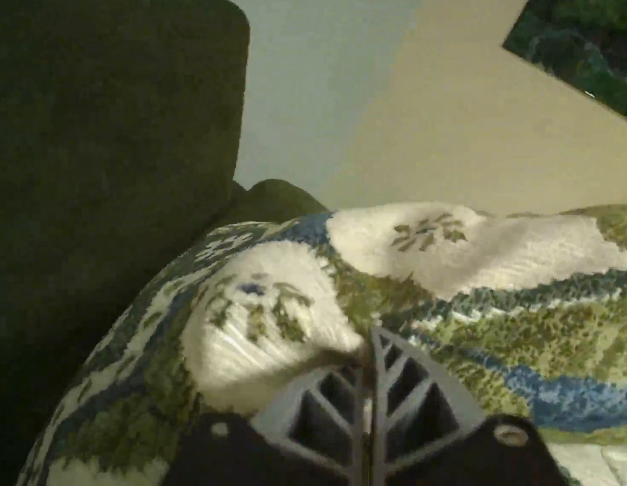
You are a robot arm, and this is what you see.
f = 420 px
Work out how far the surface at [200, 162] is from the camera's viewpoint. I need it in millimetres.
Around 575mm.
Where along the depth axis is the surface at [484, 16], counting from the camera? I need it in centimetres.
Around 122.3cm.
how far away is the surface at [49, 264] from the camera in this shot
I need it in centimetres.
Around 45.3cm.
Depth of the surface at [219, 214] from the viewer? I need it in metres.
Around 0.628m.
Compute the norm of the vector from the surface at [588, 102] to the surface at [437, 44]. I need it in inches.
Around 21.1in.
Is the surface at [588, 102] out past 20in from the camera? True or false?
True.
